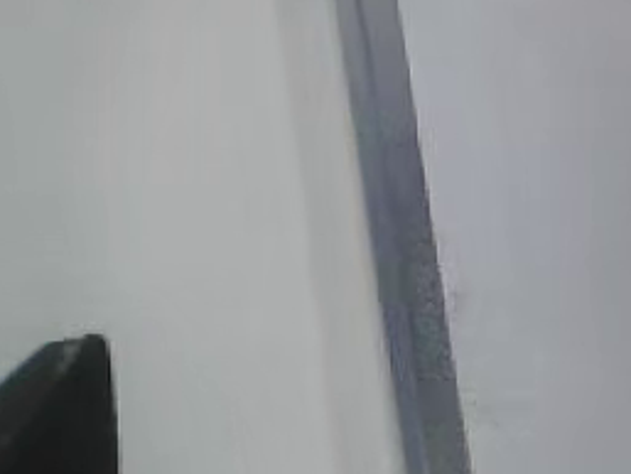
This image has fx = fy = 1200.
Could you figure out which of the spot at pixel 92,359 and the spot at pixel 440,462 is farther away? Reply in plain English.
The spot at pixel 440,462 is the farther one.
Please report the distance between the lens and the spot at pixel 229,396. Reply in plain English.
That's 310 mm.
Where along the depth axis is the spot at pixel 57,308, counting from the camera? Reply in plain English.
The camera is 316 mm from the spot at pixel 57,308.
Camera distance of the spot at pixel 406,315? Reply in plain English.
Around 307 mm.
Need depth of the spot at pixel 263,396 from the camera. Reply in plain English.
Its depth is about 309 mm.
